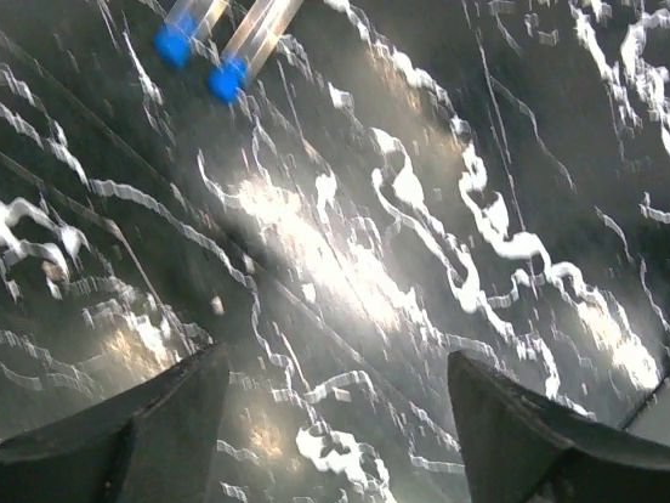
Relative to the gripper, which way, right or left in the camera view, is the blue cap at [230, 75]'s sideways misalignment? left
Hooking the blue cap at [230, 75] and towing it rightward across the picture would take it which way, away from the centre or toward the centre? toward the centre
